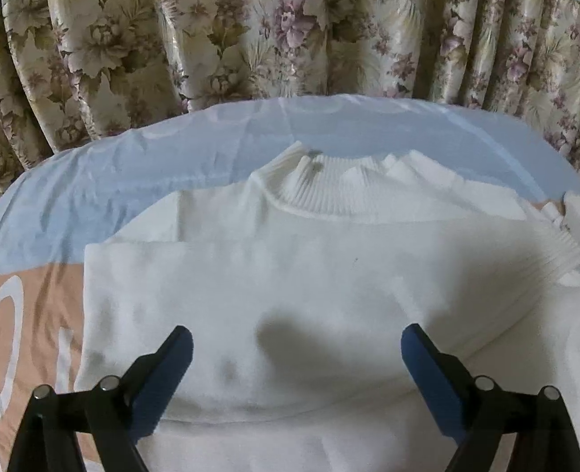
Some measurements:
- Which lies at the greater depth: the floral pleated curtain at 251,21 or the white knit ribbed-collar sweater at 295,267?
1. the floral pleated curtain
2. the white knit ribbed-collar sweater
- 1
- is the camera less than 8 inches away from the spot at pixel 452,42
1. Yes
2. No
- 2
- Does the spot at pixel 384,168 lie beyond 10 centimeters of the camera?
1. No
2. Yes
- 2
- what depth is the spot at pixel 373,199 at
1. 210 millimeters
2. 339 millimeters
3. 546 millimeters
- 1
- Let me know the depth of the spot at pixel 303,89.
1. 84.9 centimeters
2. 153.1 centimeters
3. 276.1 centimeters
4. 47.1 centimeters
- 4
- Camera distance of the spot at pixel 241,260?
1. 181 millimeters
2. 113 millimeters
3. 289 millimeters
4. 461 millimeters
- 1
